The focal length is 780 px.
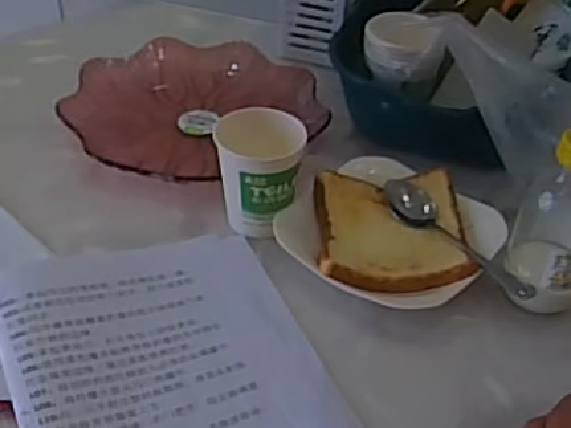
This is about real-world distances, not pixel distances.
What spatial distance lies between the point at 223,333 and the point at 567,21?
0.45 meters

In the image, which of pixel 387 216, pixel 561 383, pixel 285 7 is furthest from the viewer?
pixel 285 7

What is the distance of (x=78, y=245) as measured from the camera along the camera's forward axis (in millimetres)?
647

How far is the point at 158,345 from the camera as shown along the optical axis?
0.55 meters

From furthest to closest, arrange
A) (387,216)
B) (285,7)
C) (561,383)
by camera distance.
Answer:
1. (285,7)
2. (387,216)
3. (561,383)

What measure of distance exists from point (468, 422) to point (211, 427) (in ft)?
0.57

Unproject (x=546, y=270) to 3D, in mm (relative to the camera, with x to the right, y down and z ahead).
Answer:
(191, 42, 557)

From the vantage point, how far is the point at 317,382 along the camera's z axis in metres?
0.53

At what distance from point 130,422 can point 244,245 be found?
0.19 m

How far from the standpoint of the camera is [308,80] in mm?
787

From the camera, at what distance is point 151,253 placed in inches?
24.46

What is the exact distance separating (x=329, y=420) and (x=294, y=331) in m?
0.08

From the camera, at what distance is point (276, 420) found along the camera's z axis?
0.51 meters

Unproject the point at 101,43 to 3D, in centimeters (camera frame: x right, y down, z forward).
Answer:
(-19.7, -18.4, 88.7)

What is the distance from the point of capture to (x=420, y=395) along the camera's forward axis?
1.771 ft

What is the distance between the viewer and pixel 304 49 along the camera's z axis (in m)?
0.86

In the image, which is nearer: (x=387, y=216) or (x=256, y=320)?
(x=256, y=320)

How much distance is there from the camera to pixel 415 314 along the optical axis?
581 mm

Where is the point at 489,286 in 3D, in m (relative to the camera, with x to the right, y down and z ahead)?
(0.162, 0.058, 0.604)

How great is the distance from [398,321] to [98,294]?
0.720ft

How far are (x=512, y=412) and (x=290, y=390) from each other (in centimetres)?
15.3

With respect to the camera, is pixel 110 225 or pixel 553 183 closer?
pixel 553 183
